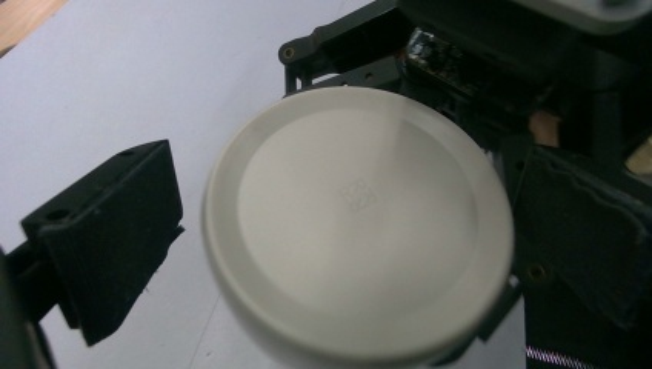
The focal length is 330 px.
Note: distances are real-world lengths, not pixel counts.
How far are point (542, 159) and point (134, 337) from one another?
24.0 cm

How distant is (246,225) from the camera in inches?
2.99

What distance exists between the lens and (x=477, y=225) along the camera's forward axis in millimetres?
76

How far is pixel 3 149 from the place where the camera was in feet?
0.914

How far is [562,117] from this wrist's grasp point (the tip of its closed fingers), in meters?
0.091

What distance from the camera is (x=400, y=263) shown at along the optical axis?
0.072 meters

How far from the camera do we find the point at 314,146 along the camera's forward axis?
0.286 feet

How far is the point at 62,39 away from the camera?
13.81 inches

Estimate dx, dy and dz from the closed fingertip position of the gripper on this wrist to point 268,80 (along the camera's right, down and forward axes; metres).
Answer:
(-0.061, -0.097, 0.218)

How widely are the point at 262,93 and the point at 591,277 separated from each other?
0.966 feet

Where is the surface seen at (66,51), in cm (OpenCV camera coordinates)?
(-26.8, -13.8, 34.2)

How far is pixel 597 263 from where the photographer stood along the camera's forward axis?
0.066m

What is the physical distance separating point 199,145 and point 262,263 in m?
0.239

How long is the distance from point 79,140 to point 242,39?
0.604 feet

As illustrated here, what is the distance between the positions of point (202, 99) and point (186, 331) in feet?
0.662

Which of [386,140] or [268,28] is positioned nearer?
[386,140]

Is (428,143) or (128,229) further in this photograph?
(428,143)

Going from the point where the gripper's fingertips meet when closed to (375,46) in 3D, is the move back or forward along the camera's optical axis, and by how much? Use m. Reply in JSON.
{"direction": "forward", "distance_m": 0.043}

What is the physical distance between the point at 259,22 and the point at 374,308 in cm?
37.5

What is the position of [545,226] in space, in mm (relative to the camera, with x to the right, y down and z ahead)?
(51, 10, 78)

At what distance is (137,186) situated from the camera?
2.76 inches

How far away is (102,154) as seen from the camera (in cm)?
27.7

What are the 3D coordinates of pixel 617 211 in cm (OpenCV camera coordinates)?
(5.4, 0.5, 6.1)

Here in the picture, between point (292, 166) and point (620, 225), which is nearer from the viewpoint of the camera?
point (620, 225)

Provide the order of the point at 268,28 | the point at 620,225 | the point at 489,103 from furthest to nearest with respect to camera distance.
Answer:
the point at 268,28
the point at 489,103
the point at 620,225

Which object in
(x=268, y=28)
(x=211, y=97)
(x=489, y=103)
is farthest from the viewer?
(x=268, y=28)

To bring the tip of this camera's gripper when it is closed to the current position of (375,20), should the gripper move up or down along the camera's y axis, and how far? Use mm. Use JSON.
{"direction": "up", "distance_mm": 65}
